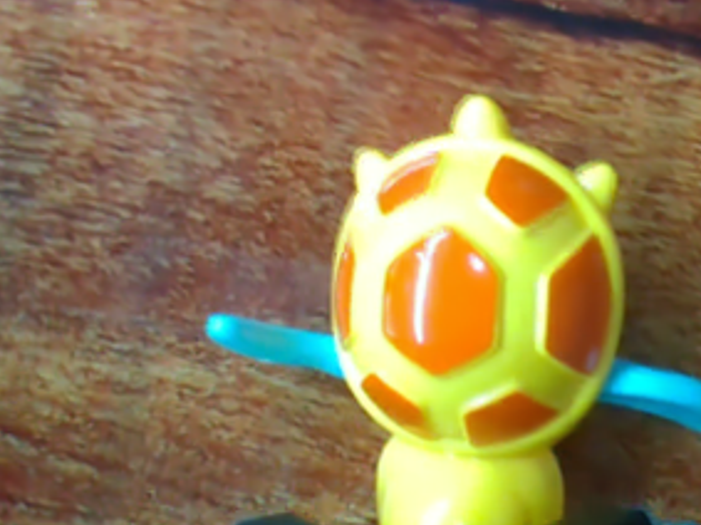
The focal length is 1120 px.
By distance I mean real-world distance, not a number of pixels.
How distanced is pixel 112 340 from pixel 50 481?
3.8cm

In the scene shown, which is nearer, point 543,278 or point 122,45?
point 543,278

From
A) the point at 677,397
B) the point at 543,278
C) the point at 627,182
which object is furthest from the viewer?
the point at 627,182

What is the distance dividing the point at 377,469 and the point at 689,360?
82 mm

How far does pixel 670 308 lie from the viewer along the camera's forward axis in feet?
0.897

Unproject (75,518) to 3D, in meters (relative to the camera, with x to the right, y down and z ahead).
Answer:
(-0.068, 0.064, 0.291)

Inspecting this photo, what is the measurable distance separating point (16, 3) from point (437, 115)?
112 mm

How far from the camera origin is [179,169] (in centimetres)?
29.0

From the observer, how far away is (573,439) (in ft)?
0.905

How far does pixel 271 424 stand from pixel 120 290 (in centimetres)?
5.1

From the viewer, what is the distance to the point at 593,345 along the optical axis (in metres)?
0.233

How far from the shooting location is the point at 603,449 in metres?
0.275

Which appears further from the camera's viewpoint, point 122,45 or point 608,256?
point 122,45

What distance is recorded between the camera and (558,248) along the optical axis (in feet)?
0.750

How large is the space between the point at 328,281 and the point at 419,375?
0.194ft

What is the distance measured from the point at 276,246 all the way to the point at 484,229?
0.243ft

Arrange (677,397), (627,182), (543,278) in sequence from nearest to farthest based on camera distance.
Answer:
(543,278) → (677,397) → (627,182)

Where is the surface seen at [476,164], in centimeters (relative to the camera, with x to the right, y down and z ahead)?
(2.7, -2.1, 23.6)

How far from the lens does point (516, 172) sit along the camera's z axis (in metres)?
0.234

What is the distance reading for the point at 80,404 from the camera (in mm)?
292

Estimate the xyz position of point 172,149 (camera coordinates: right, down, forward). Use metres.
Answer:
(-0.045, -0.029, 0.290)

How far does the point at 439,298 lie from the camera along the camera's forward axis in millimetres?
226

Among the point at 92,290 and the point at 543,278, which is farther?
the point at 92,290
